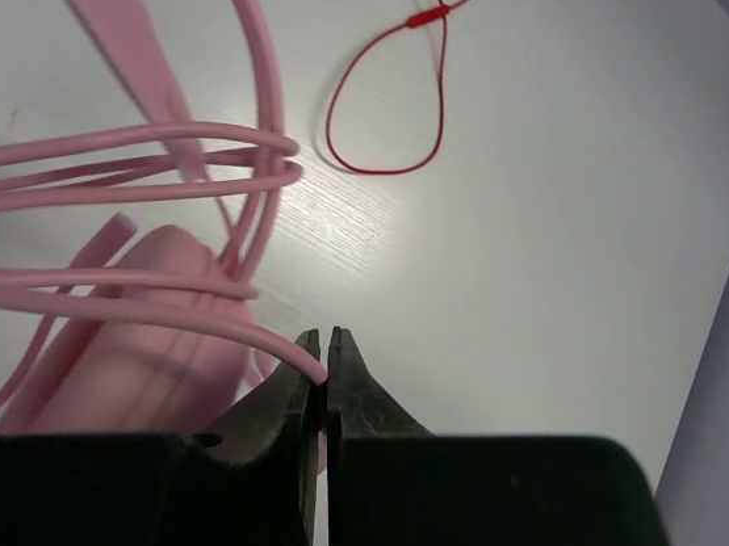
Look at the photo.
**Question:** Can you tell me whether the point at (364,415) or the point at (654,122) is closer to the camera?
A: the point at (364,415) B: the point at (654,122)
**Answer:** A: the point at (364,415)

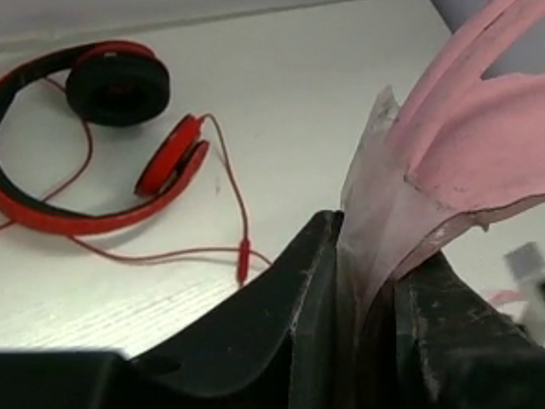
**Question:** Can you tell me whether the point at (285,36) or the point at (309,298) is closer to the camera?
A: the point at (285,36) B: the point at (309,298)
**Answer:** B: the point at (309,298)

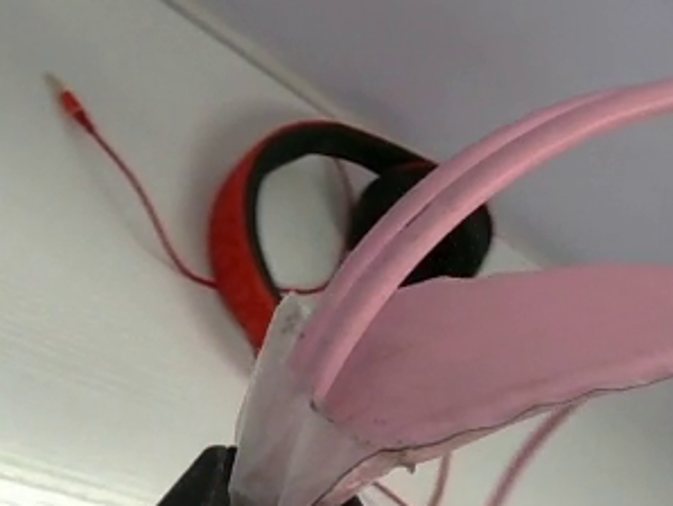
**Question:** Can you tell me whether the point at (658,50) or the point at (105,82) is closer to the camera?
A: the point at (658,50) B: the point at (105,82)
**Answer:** B: the point at (105,82)

